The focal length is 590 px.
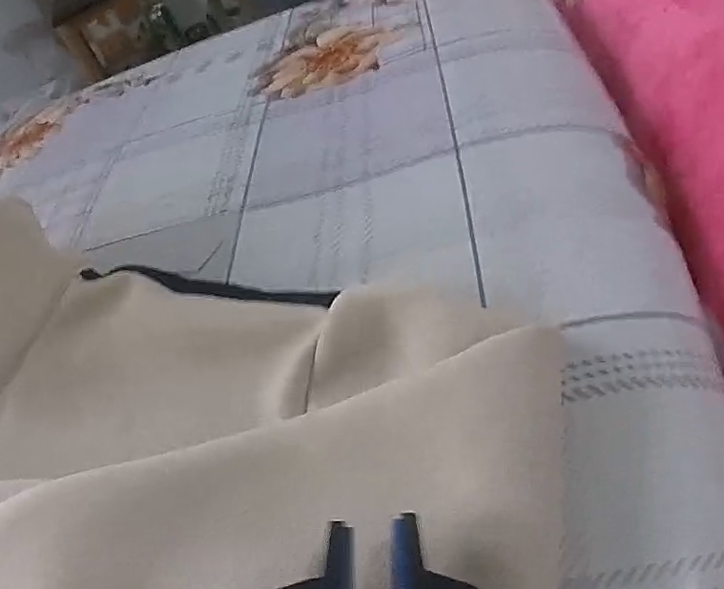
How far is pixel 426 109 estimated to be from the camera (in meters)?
0.27

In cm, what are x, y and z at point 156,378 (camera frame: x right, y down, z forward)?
(-7.4, 2.8, 20.0)

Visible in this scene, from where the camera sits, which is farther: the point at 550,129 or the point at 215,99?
the point at 215,99

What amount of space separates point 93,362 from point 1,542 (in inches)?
3.08

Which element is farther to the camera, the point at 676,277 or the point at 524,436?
the point at 676,277

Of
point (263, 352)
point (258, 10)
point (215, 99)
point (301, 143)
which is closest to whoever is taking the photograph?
point (263, 352)

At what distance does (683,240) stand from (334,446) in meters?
0.16

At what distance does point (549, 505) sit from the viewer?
125mm

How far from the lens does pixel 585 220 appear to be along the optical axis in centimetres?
20.0

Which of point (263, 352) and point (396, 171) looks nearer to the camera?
point (263, 352)

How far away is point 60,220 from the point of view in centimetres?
31.6

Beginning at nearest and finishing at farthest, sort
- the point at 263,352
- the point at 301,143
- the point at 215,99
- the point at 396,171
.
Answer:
the point at 263,352 < the point at 396,171 < the point at 301,143 < the point at 215,99

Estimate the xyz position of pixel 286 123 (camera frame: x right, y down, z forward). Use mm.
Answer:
(-40, -93, 307)

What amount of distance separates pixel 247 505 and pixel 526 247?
0.413 feet

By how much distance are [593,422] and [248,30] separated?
0.40 m

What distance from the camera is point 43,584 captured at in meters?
0.14

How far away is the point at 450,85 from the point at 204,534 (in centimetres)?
23.4

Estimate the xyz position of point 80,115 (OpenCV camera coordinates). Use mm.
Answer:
(-223, -152, 421)

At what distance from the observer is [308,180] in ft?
0.87

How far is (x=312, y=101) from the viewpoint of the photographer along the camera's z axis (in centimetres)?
31.4

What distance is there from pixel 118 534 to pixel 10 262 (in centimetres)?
13.2

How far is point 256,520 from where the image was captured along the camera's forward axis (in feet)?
0.46

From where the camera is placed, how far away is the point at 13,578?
145 millimetres
